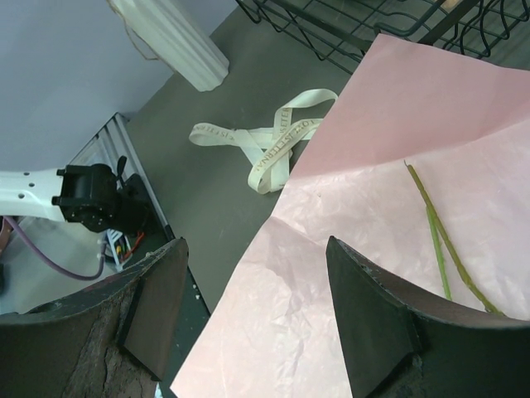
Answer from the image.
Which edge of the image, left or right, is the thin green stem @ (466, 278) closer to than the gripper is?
right
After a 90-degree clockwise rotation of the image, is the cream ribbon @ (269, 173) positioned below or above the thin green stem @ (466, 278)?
above
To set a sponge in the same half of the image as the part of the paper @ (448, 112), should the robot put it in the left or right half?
right
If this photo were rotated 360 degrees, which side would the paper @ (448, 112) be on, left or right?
right
